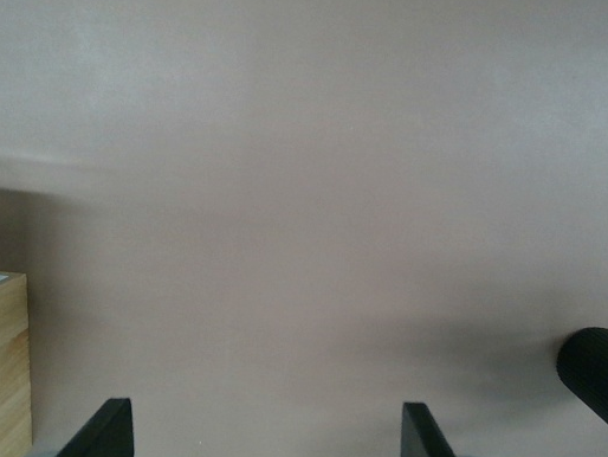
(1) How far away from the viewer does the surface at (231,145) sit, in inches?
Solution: 21.5 inches
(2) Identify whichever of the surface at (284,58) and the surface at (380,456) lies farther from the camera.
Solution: the surface at (380,456)
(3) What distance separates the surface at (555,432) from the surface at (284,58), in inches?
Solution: 23.7 inches
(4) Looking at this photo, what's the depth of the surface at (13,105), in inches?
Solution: 21.2 inches
